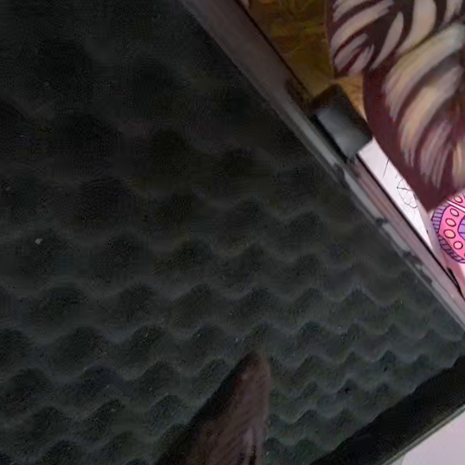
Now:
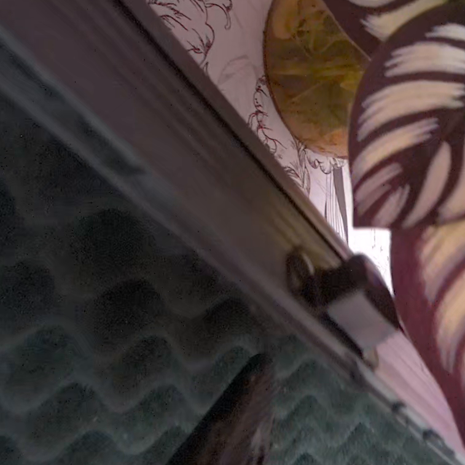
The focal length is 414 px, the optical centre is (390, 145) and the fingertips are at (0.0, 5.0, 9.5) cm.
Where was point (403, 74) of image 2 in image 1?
out of view
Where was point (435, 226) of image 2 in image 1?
[394, 65]
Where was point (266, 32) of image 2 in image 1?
out of view
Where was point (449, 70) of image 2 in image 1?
out of view
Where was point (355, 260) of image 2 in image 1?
[333, 87]
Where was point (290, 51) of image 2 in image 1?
[274, 15]
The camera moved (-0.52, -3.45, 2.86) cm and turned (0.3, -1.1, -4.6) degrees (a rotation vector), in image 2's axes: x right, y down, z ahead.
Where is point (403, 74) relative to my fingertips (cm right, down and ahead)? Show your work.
Match in image 1: out of view, so can't triangulate
Estimated depth ≈ 9.1 cm
Right of the camera = (x − centre x) × depth ÷ focal length = (403 − 390) × 9.1 ÷ 414 = 0.3 cm
Down from the camera = (y − centre y) × depth ÷ focal length = (74 − 145) × 9.1 ÷ 414 = -1.6 cm
From the fingertips = (right, down, depth) − fingertips = (0.3, -1.6, 9.1) − (0.0, 5.0, 9.5) = (0.3, -6.6, -0.4) cm
If I closed now, would that point be between the fingertips? no
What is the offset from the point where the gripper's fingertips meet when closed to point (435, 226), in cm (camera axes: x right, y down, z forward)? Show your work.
Match in image 1: (394, 65)
Lens distortion: small
With the camera's turn undone = (394, 65) rotated by (-0.3, 1.1, 4.6) degrees = (408, 68)
Parallax in y = 68 − 226 = -158 px
Pixels from centre = 68 − 145 = -77 px
Depth = (focal length × move down − pixels from centre × move ahead) ÷ parallax = (414 × (-3.45) − (-77) × 2.86) ÷ (-158) = (-1428.3 − (-220.22)) ÷ (-158) = -1208.08 ÷ (-158) = 7.6 cm
Right of the camera = (x − centre x) × depth ÷ focal length = (435 − 390) × 7.6 ÷ 414 = 0.8 cm
Down from the camera = (y − centre y) × depth ÷ focal length = (226 − 145) × 7.6 ÷ 414 = 1.5 cm
From the fingertips = (right, down, depth) − fingertips = (0.8, 1.5, 7.6) − (0.0, 5.0, 9.5) = (0.8, -3.5, -1.9) cm
If I closed now, would that point be between the fingertips? no
